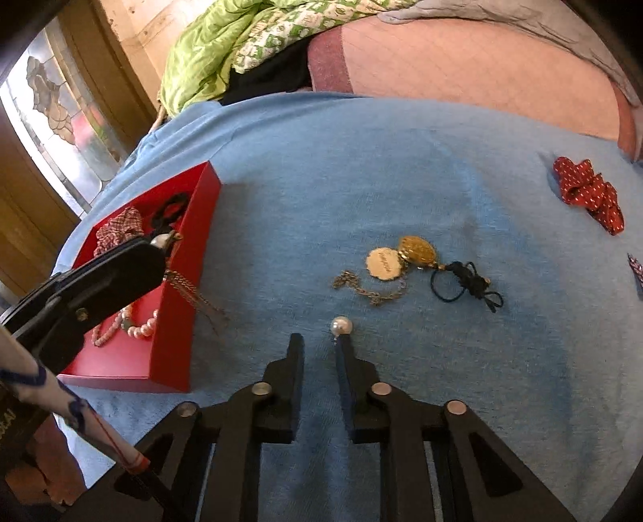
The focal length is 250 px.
Query: Based on this photo, what's the distance between the red tray near (201, 225) and the loose white pearl near (340, 325)? I need it in inches.
Result: 6.2 in.
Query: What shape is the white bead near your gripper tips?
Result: It is round, like a little ball.
Query: Depth estimate for the red tray near (201, 225), please. I need it in inches.
Result: 8.1 in.
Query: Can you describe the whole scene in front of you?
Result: A blue cloth is spread out with a red box of jewellery and hair ties on the left and a few more small accessories lying loose on the cloth. My black gripper jaws reach in from the bottom, with a small pearl-like bead near their tips. Behind the cloth are a pink quilted item and green and grey fabrics, with a patterned glass window at the upper left.
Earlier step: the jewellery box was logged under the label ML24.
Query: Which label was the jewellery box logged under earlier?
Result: ML24
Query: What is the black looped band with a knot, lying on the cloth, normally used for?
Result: Tying hair
